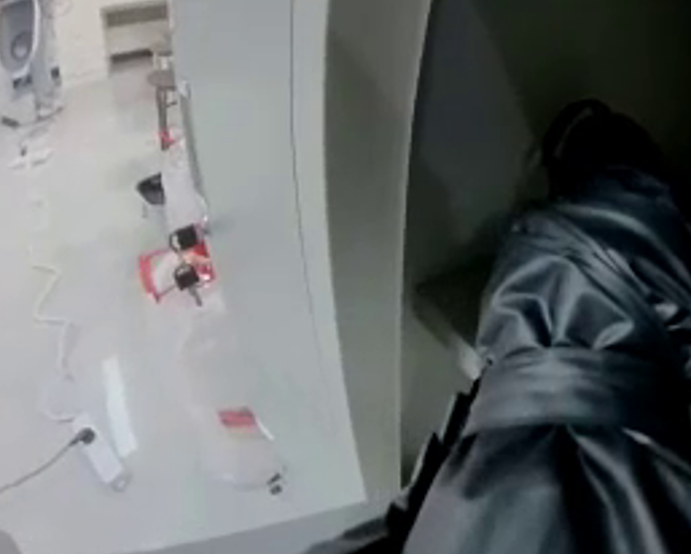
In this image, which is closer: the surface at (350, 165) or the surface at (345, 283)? It looks like the surface at (350, 165) is nearer.
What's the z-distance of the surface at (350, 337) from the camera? 0.17 meters.
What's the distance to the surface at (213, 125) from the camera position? I'd estimate 0.26 meters.
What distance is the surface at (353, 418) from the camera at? Roughly 0.21 meters.
